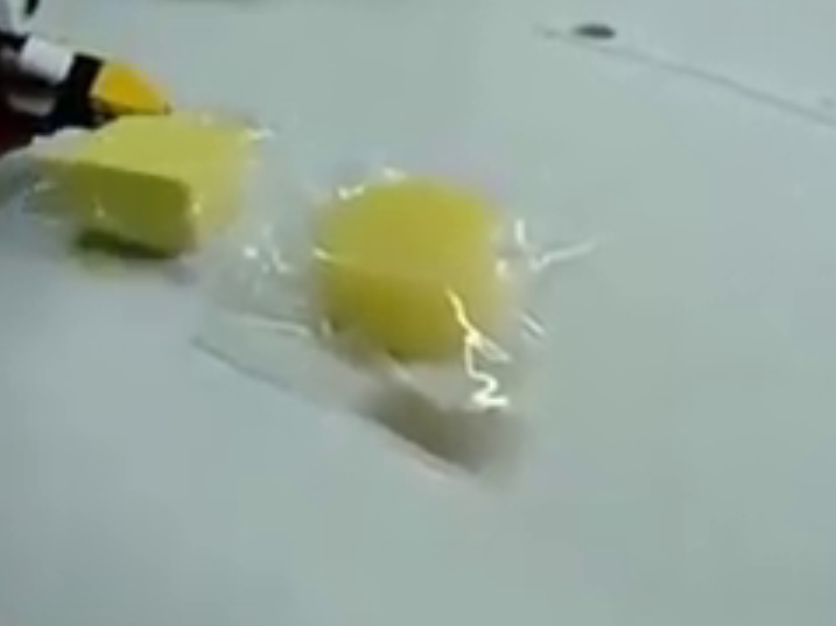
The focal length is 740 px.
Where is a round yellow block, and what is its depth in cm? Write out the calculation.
Pixel: (414, 285)
Endpoints: (320, 269), (501, 269)
Span in pixels = 501 - 320 = 181 px
True span: about 7.4 cm
Distance = focal length * true span / span in pixels = 740 * 7.4 / 181 = 30.3 cm
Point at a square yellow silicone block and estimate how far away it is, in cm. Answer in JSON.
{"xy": [148, 187], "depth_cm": 31.8}
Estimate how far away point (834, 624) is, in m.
0.225
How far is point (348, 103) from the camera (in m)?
0.464
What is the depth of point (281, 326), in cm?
31.0
